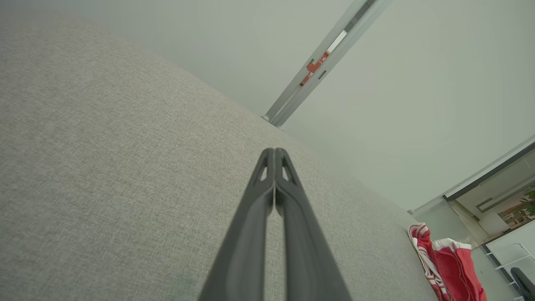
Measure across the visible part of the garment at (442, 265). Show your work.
True size ≈ 10.0 cm
Endpoints: (424, 273), (471, 253)
Size in pixels = √((471 - 424)² + (273 - 253)²) = 51 px
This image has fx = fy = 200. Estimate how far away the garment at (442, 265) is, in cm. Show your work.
Distance from the camera = focal length · true size / size in pixels = 200 · 10.0 / 51 = 39.2 cm
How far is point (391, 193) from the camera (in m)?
1.026
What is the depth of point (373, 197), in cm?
51.4
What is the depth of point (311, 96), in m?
0.733
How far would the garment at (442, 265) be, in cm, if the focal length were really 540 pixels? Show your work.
Distance from the camera = focal length · true size / size in pixels = 540 · 10.0 / 51 = 105.9 cm
